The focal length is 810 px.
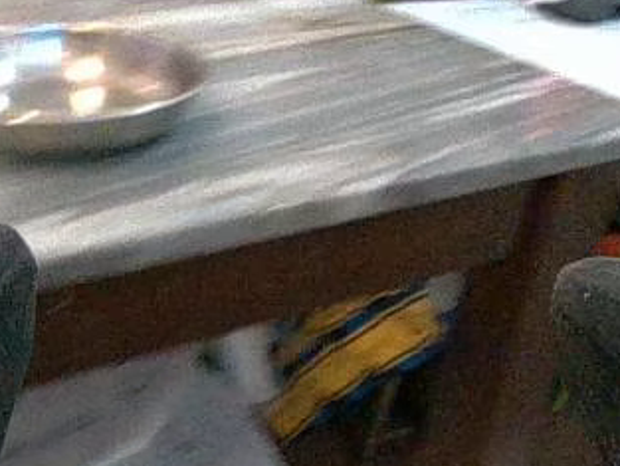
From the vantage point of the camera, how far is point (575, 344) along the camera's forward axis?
0.098 metres

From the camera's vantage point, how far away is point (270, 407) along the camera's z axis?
37.28 inches

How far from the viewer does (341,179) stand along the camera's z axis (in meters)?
0.391

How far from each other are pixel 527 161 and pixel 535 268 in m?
0.114

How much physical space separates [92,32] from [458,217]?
0.770 ft

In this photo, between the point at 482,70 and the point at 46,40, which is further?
the point at 482,70

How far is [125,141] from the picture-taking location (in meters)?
0.377

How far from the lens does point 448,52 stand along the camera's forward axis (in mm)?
608

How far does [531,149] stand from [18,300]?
0.394 m

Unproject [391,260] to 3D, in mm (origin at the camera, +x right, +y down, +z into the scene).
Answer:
(43, 15, 441)

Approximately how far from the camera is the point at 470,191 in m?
0.428

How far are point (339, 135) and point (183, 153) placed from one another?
0.298 feet

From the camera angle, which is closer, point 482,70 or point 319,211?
point 319,211

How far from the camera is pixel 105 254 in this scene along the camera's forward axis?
318mm

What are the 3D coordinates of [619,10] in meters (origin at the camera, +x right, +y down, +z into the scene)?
(0.308, -0.223, 0.832)

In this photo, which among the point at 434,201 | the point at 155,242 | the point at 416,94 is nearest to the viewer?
the point at 155,242

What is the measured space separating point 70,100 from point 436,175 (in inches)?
7.82

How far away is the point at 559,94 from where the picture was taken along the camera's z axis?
1.775ft

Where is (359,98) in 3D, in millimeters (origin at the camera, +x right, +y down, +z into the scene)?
(29, -82, 493)

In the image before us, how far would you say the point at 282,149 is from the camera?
0.413 m

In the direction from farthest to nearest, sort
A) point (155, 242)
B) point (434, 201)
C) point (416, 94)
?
point (416, 94), point (434, 201), point (155, 242)

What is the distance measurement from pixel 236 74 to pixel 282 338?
1.664 ft
